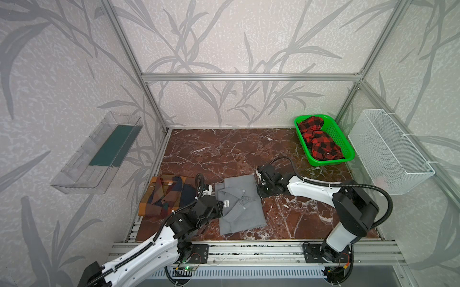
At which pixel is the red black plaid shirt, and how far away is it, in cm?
(322, 146), 106.2 cm
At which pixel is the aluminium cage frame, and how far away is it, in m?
(146, 77), 0.962 m
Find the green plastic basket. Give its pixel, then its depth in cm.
(330, 127), 118.2 cm
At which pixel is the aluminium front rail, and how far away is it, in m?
(220, 253), 0.767 m
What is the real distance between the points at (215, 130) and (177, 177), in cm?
44.2
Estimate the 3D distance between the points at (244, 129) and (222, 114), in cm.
18.9
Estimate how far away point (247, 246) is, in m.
0.79
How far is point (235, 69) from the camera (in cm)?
96.1
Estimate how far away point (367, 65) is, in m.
0.91
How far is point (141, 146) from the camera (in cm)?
102.0
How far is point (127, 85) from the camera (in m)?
0.89
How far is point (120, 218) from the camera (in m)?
0.83
